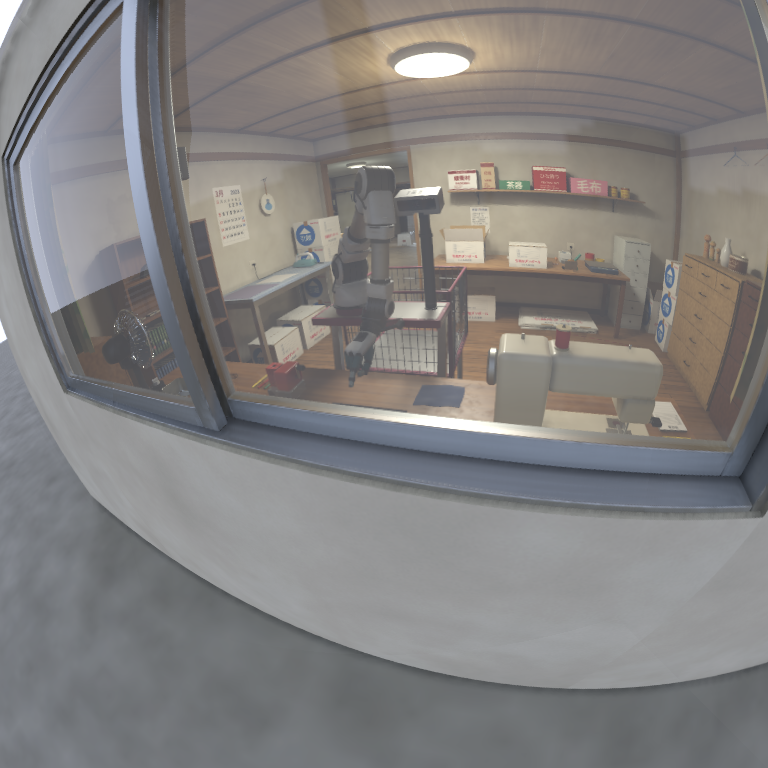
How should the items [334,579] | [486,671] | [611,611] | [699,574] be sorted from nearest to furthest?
[699,574], [611,611], [334,579], [486,671]

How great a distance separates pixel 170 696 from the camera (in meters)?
0.734

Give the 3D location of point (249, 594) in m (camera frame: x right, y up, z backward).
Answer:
(-0.480, -0.752, -1.008)

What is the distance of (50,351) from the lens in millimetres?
743

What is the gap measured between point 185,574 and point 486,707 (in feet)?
4.527

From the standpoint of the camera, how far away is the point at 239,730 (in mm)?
669

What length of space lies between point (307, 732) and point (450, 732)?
461 millimetres

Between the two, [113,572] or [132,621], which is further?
[113,572]

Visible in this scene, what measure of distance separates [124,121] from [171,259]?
0.234 m

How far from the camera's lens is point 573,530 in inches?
13.41

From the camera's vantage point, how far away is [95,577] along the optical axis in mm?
1164

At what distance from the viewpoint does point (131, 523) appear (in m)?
1.341

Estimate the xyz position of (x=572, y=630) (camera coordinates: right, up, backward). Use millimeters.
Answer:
(358, -469, -468)

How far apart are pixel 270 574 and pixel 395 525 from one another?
0.536 metres

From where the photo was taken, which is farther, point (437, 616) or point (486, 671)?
point (486, 671)

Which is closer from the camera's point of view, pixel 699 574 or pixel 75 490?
pixel 699 574

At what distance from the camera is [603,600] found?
39.4 cm

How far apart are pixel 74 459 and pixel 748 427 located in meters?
2.429

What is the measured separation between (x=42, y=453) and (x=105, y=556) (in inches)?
80.48

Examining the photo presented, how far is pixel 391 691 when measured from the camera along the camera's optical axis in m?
0.827

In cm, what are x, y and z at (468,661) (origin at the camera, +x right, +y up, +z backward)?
(22.9, -75.1, -70.2)

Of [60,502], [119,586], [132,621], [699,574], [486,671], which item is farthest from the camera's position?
[60,502]

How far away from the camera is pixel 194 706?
2.364 ft
